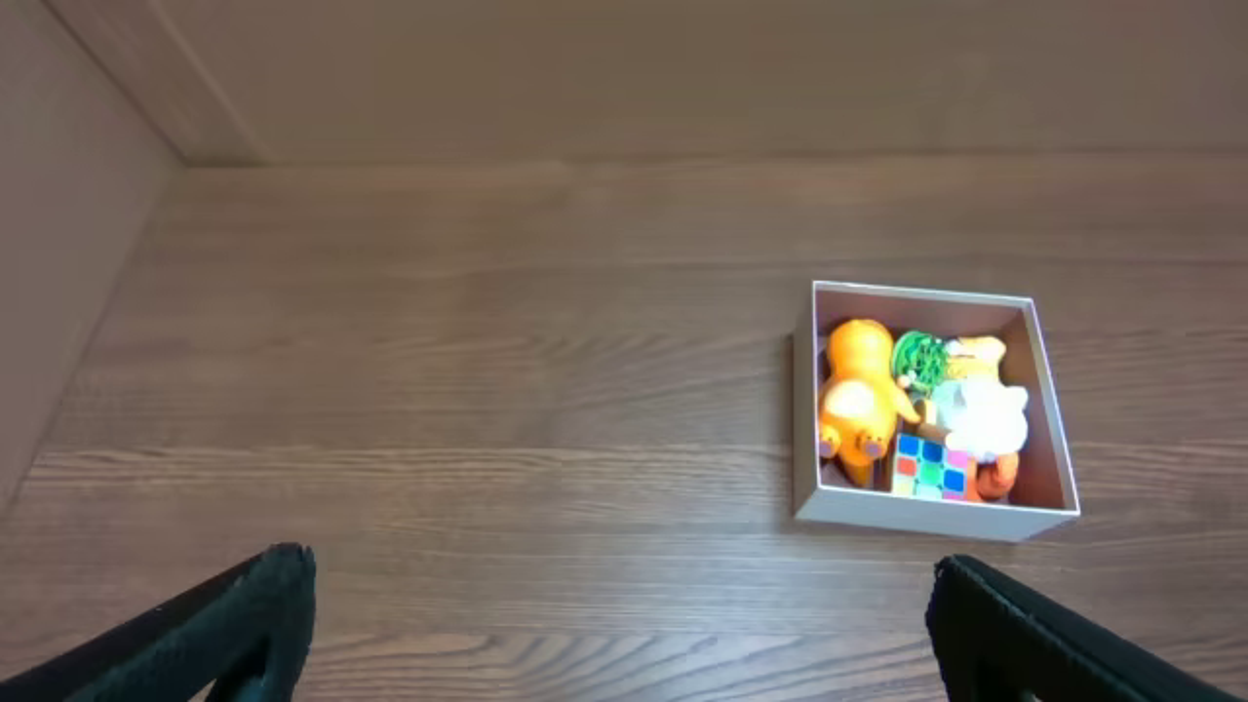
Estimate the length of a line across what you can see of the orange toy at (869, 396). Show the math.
Physical size ≈ 13.8 cm
Edges: (869, 320), (869, 474)
Size in the image = 474 - 320 = 154 px
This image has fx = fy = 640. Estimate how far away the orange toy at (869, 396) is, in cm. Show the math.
Distance from the camera = focal length * physical size / size in the image = 640 * 13.8 / 154 = 57.4 cm
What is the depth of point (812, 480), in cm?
49.8
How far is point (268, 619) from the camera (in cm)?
8.3
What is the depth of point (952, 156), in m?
0.761
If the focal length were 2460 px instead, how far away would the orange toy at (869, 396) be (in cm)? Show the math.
Distance from the camera = focal length * physical size / size in the image = 2460 * 13.8 / 154 = 220.4 cm
